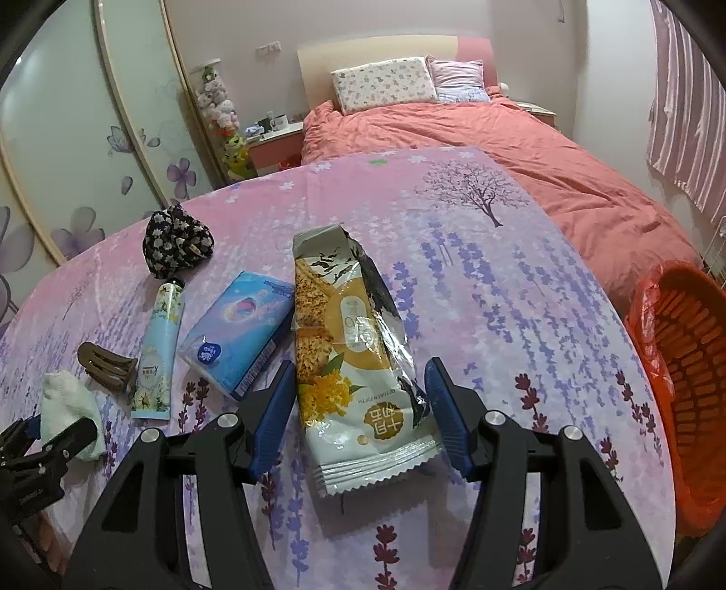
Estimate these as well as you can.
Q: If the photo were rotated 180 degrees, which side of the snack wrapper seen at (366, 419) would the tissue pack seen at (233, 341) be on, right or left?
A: right
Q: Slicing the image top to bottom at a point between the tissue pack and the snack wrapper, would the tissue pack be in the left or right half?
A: left
